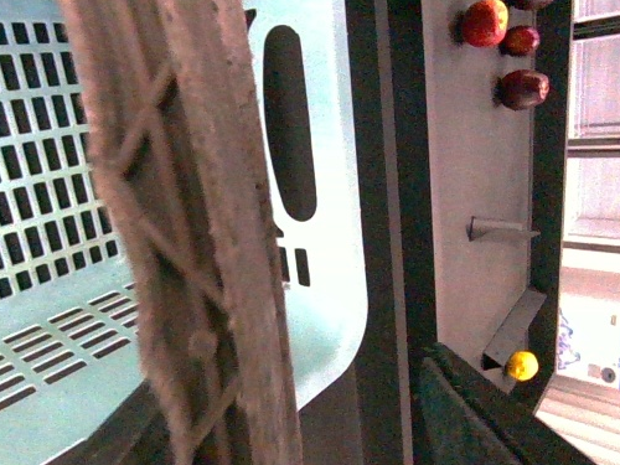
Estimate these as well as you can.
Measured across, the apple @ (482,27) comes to 71 mm.
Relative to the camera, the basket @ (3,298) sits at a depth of 316 mm.
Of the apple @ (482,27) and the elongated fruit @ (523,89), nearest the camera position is the apple.
